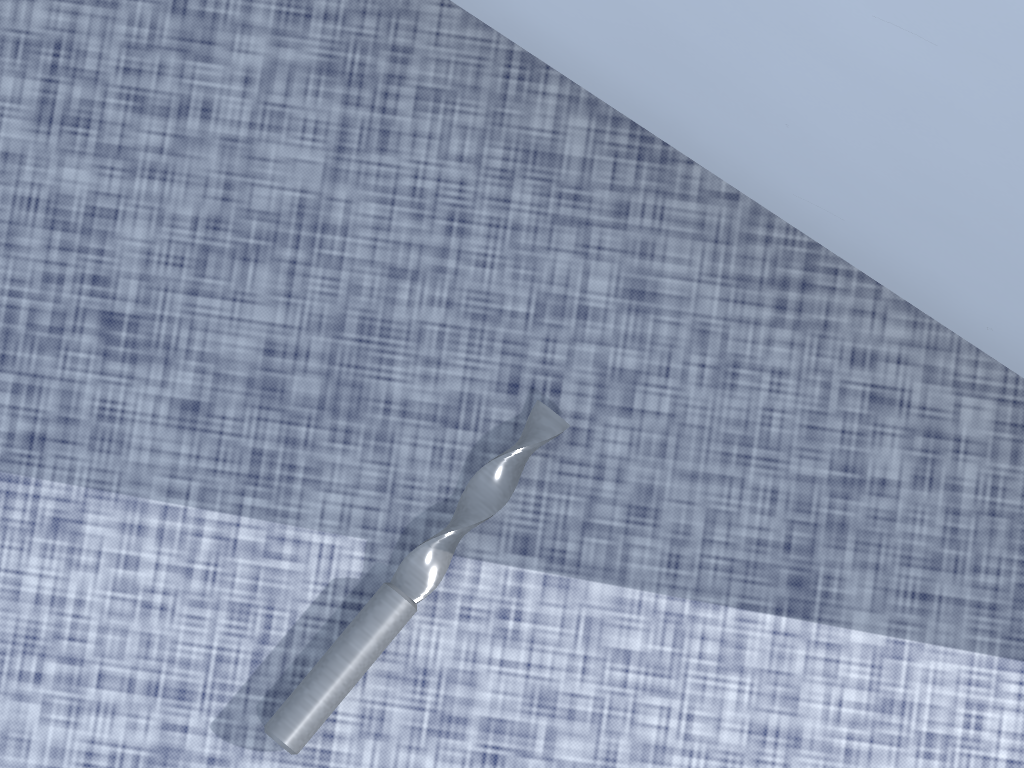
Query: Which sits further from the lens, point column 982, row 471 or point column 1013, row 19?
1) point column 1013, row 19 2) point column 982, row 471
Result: 2)
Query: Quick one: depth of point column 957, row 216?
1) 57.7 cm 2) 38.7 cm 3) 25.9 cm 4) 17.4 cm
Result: 1)
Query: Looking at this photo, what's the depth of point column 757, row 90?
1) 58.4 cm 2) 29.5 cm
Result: 1)
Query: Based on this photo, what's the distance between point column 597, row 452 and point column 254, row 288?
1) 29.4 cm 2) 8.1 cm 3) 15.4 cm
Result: 2)
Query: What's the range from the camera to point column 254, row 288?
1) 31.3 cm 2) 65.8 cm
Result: 2)
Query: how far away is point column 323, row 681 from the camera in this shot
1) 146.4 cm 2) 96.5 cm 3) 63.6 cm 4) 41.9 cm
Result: 3)
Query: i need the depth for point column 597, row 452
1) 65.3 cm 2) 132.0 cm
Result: 1)
